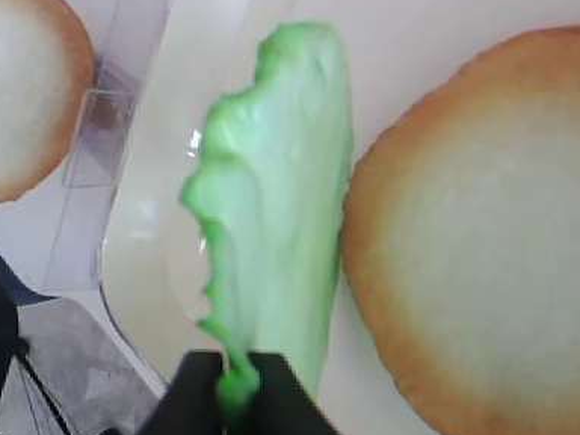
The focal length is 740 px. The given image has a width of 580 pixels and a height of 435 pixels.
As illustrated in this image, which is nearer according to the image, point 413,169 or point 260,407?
point 260,407

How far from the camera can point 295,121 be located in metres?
0.13

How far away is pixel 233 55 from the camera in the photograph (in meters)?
0.26

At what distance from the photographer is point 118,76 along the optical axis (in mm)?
291

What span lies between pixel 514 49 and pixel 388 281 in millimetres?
64

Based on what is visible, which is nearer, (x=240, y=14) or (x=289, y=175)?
(x=289, y=175)

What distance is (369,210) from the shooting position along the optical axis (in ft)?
0.65

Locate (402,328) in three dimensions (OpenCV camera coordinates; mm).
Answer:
(29, 29, 193)

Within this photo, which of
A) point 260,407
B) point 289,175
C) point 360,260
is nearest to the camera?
point 260,407

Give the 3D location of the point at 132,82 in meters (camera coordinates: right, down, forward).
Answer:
(-0.061, -0.052, 0.285)

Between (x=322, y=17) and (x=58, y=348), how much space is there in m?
2.56

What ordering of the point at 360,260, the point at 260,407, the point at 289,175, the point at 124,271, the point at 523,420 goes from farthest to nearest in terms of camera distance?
the point at 124,271 → the point at 360,260 → the point at 523,420 → the point at 289,175 → the point at 260,407

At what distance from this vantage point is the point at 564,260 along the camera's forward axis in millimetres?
166

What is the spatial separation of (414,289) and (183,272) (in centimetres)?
11.3

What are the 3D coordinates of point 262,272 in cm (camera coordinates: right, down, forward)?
(-0.5, 0.9, 12.6)

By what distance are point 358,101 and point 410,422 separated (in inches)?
3.67

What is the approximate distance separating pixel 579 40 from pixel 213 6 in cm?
12.1

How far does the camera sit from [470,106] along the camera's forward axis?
0.18 m

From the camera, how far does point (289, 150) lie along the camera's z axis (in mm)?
131

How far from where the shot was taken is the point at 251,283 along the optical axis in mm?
123

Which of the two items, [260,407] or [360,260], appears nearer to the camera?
[260,407]

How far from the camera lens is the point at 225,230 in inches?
4.46

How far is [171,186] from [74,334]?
8.112ft
